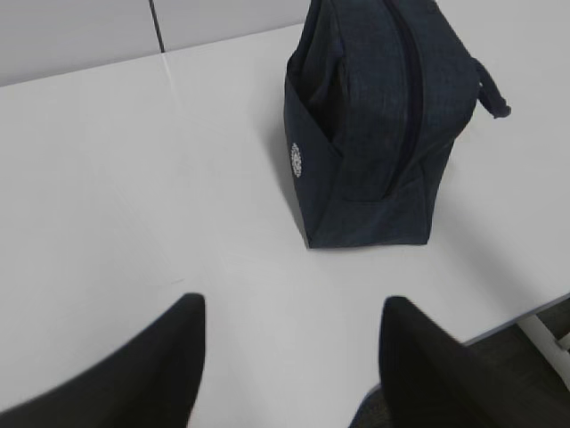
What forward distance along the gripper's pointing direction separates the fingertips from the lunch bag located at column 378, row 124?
22.6cm

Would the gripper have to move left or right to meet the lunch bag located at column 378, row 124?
right

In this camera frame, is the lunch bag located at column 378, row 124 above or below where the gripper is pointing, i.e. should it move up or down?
up

